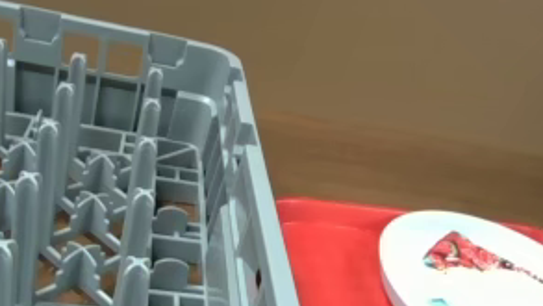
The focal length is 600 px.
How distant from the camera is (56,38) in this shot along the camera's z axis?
44.5 centimetres

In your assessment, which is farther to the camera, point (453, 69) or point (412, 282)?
point (453, 69)

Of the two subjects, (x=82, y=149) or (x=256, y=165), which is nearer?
(x=256, y=165)

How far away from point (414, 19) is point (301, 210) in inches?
10.89

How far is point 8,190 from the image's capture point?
0.350 metres

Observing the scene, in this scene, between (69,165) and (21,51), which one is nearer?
(69,165)

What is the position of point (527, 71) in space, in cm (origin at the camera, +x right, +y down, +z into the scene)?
(28.6, -9.1, 68.0)

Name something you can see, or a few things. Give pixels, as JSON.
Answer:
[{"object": "dishwasher rack", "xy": [132, 162]}]

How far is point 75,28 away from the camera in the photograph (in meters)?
0.445

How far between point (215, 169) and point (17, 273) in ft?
0.511

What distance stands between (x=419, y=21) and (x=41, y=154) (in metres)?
0.434

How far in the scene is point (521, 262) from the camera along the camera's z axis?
47.1 cm

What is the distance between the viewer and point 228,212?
0.339m

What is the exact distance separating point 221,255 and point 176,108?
0.184 metres

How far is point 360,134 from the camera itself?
65.5 cm

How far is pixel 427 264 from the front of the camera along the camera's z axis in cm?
44.3

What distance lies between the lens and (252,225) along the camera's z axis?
0.280m

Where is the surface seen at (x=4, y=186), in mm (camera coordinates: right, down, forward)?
(-157, 20, 351)
